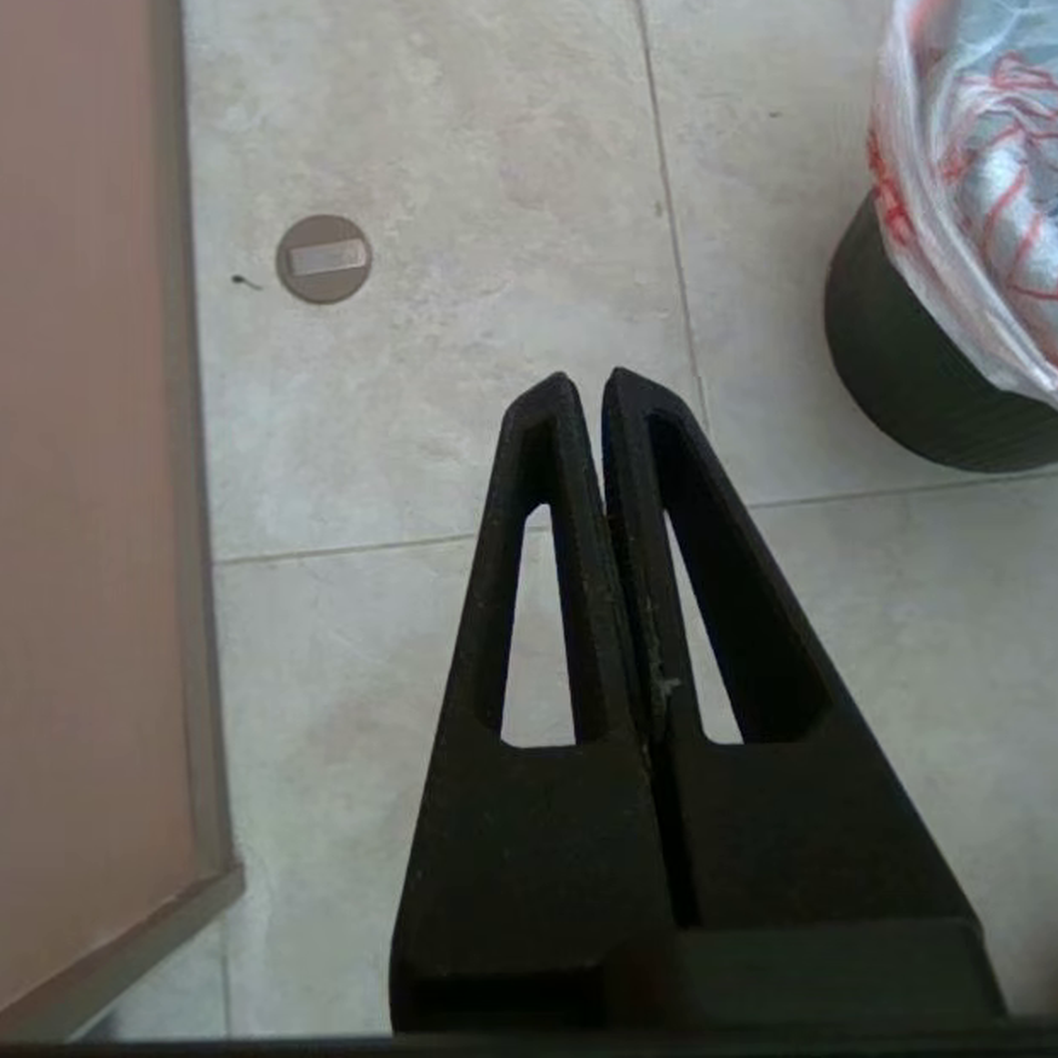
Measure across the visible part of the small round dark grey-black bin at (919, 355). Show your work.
Real span ≈ 16.0 cm
Edges: (829, 270), (1036, 466)
Apparent span = √((1036 - 829)² + (466 - 270)²) = 285 px
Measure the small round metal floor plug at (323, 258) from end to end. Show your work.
Real span ≈ 5.9 cm
Edges: (283, 239), (366, 280)
Apparent span = √((366 - 283)² + (280 - 239)²) = 93 px
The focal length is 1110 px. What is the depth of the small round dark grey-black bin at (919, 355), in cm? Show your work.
Distance = focal length × real span / apparent span = 1110 × 16.0 / 285 = 62.3 cm
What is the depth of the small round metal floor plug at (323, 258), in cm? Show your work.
Distance = focal length × real span / apparent span = 1110 × 5.9 / 93 = 70.4 cm
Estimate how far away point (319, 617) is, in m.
0.646
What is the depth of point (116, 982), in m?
0.464
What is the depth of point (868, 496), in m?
0.663
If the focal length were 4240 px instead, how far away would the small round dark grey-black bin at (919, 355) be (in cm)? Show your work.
Distance = focal length × real span / apparent span = 4240 × 16.0 / 285 = 238.0 cm
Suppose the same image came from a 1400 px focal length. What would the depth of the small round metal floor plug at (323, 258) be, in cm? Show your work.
Distance = focal length × real span / apparent span = 1400 × 5.9 / 93 = 88.8 cm
